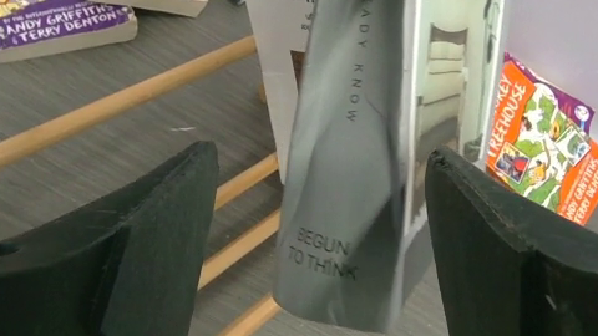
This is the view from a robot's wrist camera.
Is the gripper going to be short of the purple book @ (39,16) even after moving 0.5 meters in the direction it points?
no
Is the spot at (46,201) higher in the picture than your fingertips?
no
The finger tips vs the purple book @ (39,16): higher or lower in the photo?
lower
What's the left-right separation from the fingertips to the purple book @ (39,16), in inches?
10.5 inches left
